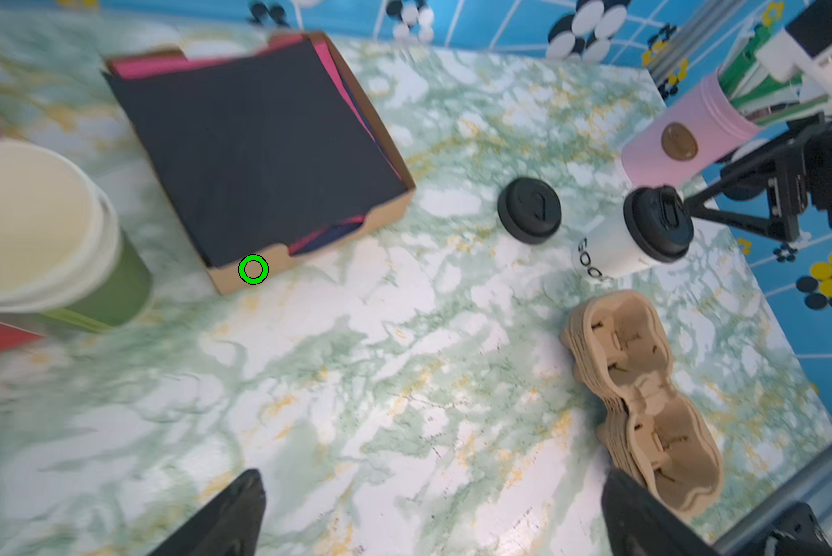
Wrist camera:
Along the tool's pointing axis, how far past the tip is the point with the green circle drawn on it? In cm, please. Along the gripper's pointing direction, the point with the green circle drawn on it lies ahead of the fingertips by 22.4 cm.
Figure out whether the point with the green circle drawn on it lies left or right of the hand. To grasp the point with the green circle drawn on it, the jaws have to slide left.
